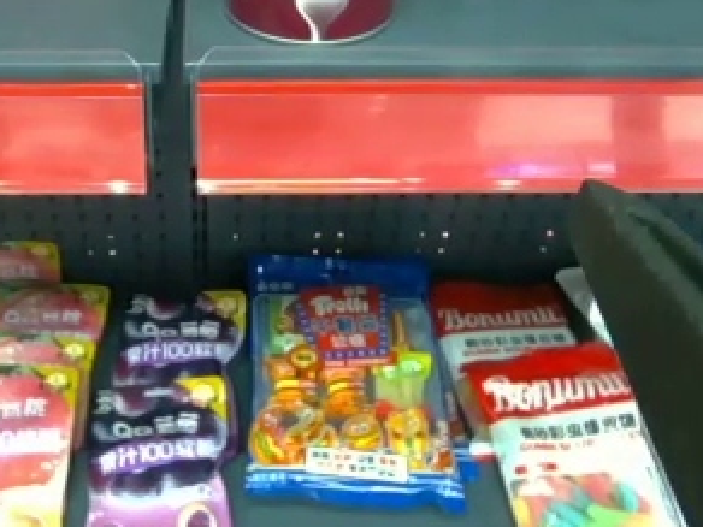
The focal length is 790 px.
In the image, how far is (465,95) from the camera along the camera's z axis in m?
0.273

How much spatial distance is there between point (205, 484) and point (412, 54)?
40.7 centimetres

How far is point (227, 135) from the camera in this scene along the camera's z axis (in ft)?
0.874

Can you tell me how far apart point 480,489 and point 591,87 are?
16.42 inches

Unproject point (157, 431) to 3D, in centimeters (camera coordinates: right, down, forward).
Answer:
(-15.4, 13.4, 60.5)

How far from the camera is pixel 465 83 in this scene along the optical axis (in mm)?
271

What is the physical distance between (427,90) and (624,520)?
0.455m

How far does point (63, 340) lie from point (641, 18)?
510 millimetres

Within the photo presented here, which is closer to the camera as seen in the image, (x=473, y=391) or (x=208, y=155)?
(x=208, y=155)

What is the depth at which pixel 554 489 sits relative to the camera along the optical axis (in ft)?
2.019

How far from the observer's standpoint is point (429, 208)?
2.357 ft

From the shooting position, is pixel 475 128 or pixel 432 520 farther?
pixel 432 520

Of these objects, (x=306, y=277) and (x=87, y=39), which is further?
(x=306, y=277)

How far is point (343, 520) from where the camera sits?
58.8cm

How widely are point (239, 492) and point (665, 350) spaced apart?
52.5 centimetres

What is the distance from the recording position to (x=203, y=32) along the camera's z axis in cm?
28.2

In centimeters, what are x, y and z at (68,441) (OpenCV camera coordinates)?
(-21.6, 13.7, 57.1)

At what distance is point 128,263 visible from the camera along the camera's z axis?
0.709m

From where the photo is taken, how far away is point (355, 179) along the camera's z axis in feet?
0.921

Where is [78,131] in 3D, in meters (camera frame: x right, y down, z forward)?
(-0.095, -0.046, 0.258)

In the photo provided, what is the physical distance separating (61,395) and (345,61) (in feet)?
1.407
